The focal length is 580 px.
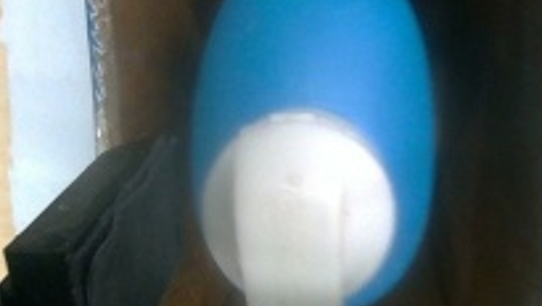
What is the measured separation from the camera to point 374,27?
11.5cm

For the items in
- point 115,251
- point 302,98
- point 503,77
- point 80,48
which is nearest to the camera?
point 115,251

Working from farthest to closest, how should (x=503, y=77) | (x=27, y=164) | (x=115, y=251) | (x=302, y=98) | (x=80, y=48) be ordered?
(x=27, y=164)
(x=80, y=48)
(x=503, y=77)
(x=302, y=98)
(x=115, y=251)

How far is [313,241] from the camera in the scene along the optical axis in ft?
0.29

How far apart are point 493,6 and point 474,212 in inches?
2.47

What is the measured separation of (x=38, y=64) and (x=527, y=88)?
250mm

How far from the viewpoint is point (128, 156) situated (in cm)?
9.0

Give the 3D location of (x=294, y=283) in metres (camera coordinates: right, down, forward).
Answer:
(0.004, 0.020, 0.089)

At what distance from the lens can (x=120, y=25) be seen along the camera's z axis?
124 millimetres

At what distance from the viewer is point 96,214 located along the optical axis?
74 mm

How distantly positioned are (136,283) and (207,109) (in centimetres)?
3.6

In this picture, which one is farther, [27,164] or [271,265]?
[27,164]

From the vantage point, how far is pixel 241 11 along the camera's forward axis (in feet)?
0.40

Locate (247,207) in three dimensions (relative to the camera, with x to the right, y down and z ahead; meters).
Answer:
(-0.003, 0.008, 0.089)

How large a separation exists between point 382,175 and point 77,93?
0.798 feet

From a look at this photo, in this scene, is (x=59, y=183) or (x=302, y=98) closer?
(x=302, y=98)

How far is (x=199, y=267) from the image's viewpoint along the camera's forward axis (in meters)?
0.19

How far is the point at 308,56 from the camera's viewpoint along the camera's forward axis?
11.1 centimetres

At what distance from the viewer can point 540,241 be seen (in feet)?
0.39

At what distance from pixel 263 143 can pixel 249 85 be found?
25 millimetres

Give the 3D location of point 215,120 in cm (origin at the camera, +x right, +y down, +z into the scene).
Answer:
(-0.9, -0.6, 10.1)

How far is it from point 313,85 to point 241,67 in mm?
16

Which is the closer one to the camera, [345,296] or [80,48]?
[345,296]
